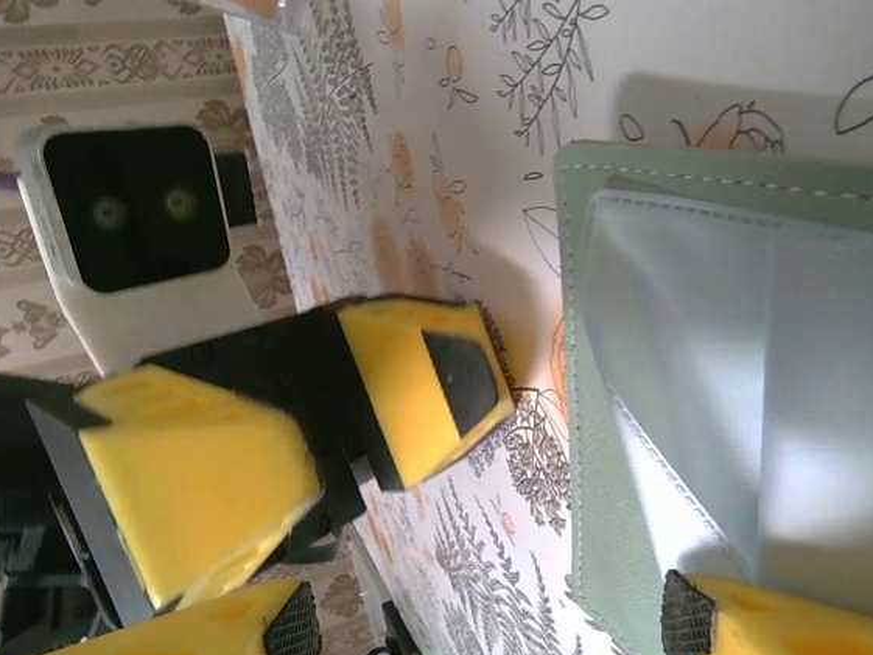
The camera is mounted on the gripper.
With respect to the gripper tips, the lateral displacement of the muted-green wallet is 0.039 metres right.
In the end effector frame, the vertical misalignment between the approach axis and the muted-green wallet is 0.061 metres up.
